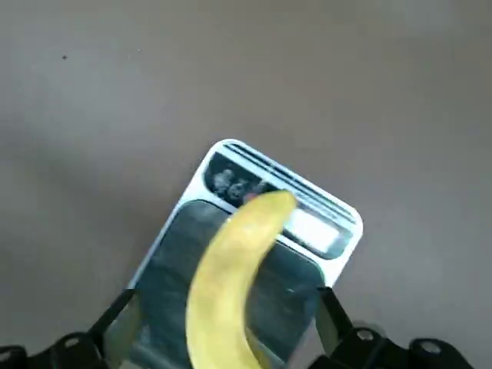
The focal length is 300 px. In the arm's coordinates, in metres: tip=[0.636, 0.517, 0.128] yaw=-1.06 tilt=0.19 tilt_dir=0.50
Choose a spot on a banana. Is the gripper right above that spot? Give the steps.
Banana: at (231, 284)
Going straight down, the gripper lands at: (235, 268)
Error right in the image ≈ -0.003 m
Error up in the image ≈ -0.012 m
Image right, in the arm's axes = (cos(yaw), sin(yaw)) = (cos(-1.06), sin(-1.06)) = (0.489, -0.872)
Image up, in the arm's axes = (-sin(yaw), cos(yaw)) = (0.872, 0.489)
Move = error right * image right + error up * image up = -0.003 * (0.489, -0.872) + (-0.012) * (0.872, 0.489) = (-0.012, -0.003) m
Goal = tip + move = (0.636, 0.517) + (-0.012, -0.003) = (0.624, 0.514) m
Length of the move = sqrt((-0.012)^2 + (-0.003)^2) = 0.012 m
Lined up (within 0.02 m)? 0.012 < 0.02, so yes
